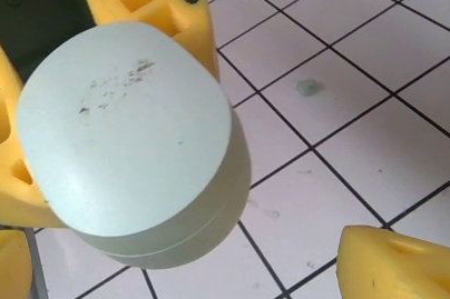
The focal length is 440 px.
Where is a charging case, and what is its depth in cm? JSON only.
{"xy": [130, 132], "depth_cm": 8.1}
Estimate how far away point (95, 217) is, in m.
0.07
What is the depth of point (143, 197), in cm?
7.3
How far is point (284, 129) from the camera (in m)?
0.46
